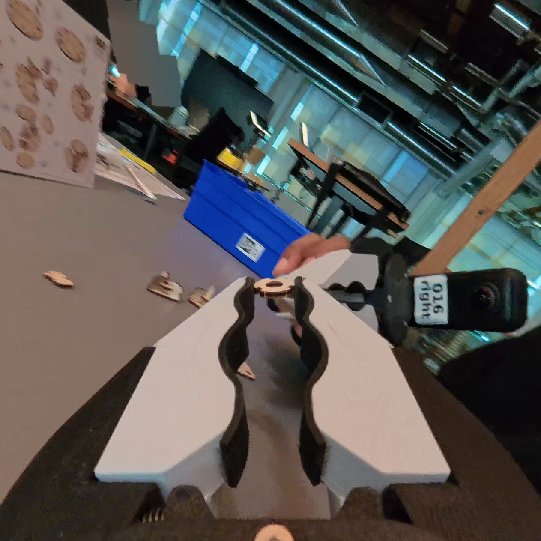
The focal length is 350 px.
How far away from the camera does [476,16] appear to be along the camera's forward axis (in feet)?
11.577

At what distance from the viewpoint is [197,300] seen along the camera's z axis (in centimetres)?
34.8

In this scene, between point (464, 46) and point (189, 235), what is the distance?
470.7cm

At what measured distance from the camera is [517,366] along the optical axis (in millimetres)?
307

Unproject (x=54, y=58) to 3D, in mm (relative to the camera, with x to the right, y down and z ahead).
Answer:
(-216, -206, 383)

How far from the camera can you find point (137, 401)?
7.5cm

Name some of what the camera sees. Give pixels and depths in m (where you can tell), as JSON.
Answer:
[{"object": "grey table", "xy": [2, 324], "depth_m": 0.186}, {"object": "small notched wooden ring", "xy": [272, 286]}, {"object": "blue bin", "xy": [237, 230], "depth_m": 0.601}]

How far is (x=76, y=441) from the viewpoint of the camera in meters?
0.066

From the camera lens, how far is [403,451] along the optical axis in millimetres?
63

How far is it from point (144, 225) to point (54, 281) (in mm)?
237

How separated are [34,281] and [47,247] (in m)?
0.056

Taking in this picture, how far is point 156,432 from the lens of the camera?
68 mm

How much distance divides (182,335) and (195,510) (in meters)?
0.051

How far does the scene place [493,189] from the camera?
270.5cm

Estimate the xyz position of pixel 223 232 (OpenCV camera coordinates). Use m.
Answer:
(-0.080, -0.056, 0.609)
